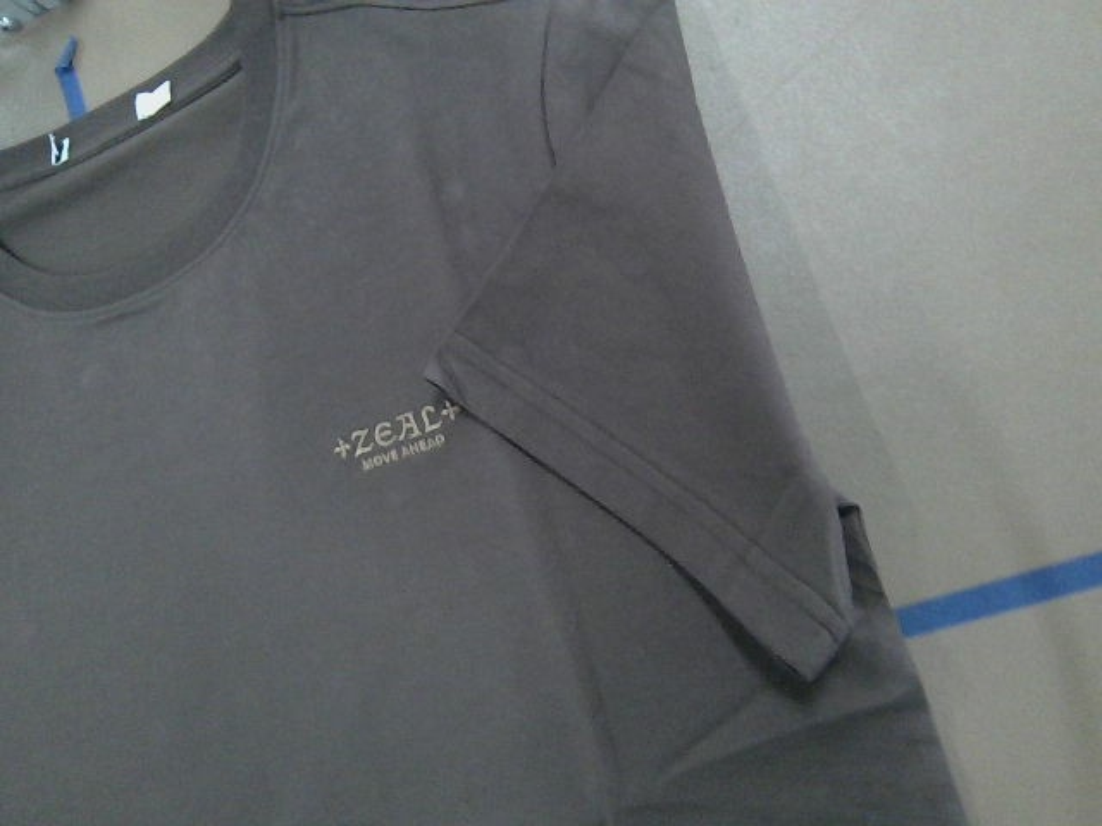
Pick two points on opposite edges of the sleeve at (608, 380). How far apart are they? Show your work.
Real span: about 10.6 cm
Edge pixels: (483, 422), (763, 330)
Span in the image = sqrt((763 - 483)^2 + (422 - 330)^2) = 295 px
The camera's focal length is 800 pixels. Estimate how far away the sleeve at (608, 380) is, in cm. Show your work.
Depth = focal length * real span / span in the image = 800 * 10.6 / 295 = 28.7 cm
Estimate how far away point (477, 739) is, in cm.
28.2
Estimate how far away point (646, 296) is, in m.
0.288
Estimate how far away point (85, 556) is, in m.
0.339
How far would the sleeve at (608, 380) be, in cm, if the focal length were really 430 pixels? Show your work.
Depth = focal length * real span / span in the image = 430 * 10.6 / 295 = 15.5 cm
